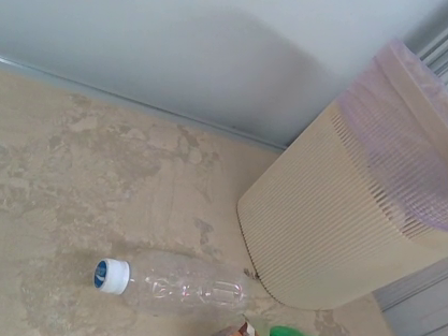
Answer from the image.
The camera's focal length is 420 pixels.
**Question:** I'm wondering whether the white cap at (112, 273) is less wide than 1.4 centimetres. Yes or no?
**Answer:** no

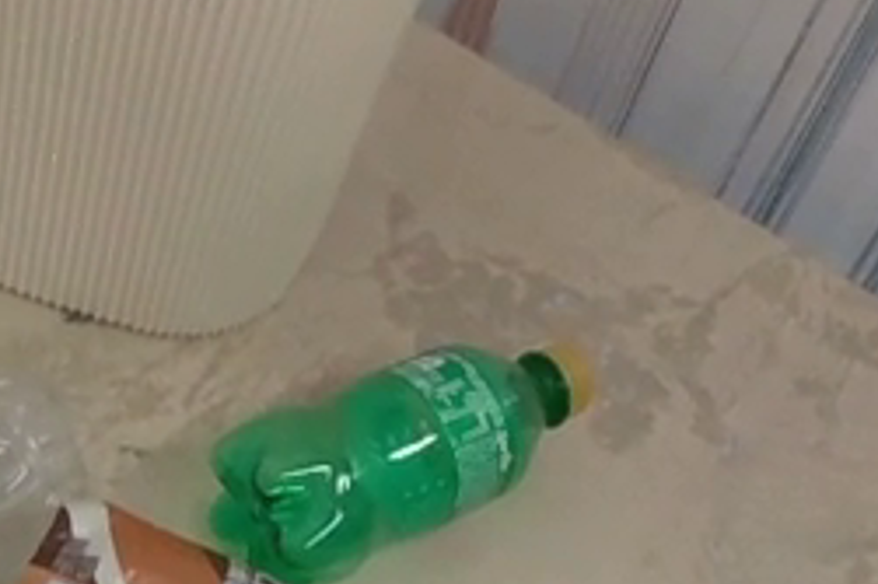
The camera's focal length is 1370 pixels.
**Question:** I'm wondering whether the small green bottle is less wide than 8 centimetres. Yes or no?
**Answer:** yes

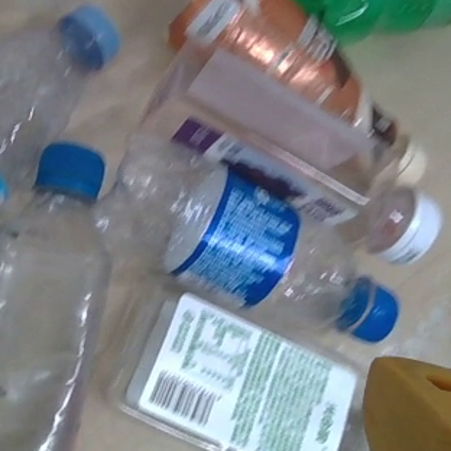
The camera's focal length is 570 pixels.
**Question:** I'm wondering whether the white label at (229, 382) is less wide than 10 centimetres. Yes or no?
**Answer:** yes

